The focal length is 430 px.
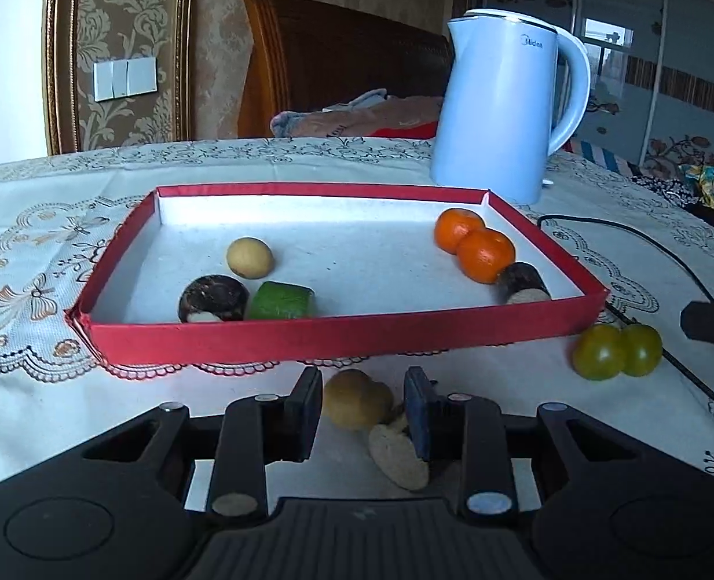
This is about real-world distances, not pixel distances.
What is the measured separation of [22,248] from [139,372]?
8.85 inches

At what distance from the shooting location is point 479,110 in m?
0.464

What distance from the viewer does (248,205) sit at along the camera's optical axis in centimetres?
36.5

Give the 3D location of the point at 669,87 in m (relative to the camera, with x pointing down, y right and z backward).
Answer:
(-1.600, 2.512, -2.531)

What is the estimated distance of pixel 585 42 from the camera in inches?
110.10

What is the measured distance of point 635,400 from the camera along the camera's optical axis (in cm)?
21.6

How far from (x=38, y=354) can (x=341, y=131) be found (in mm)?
1055

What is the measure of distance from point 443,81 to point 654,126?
1.907 metres

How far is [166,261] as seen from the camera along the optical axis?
30.3 centimetres

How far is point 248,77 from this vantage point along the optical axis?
1.181m

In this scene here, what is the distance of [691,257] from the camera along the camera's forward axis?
424 mm

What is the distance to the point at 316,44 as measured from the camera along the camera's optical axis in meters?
1.316

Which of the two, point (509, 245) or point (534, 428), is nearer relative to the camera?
point (534, 428)

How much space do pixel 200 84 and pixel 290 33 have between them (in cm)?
34.6

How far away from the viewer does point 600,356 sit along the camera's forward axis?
222 mm

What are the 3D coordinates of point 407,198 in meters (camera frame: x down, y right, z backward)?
(-0.085, 0.047, -0.396)

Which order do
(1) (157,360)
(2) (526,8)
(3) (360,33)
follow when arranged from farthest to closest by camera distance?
(2) (526,8), (3) (360,33), (1) (157,360)

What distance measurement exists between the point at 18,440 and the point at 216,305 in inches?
5.17

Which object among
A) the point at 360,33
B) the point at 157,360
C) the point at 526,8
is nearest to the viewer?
the point at 157,360

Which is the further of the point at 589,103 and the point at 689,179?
the point at 589,103

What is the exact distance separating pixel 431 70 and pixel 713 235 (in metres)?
2.116

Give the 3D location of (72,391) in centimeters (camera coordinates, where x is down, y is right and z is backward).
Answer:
(5.4, -14.9, -18.8)

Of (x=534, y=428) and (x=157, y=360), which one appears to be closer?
(x=534, y=428)
